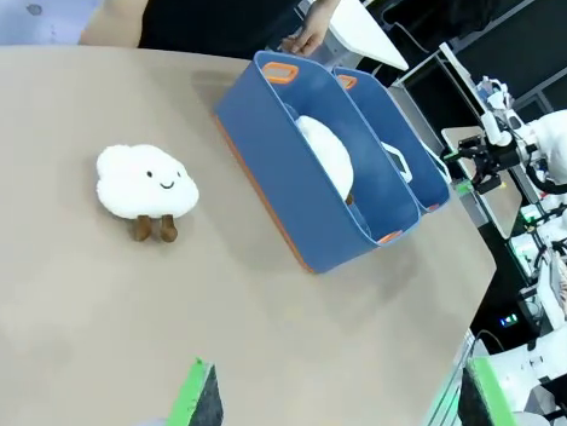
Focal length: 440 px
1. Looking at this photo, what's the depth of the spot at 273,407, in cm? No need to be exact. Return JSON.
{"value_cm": 38}
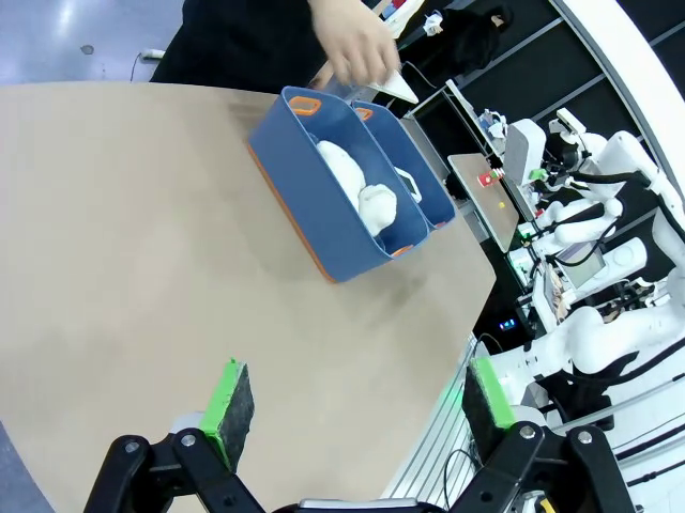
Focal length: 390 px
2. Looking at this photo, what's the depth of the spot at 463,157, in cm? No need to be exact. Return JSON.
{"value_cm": 226}
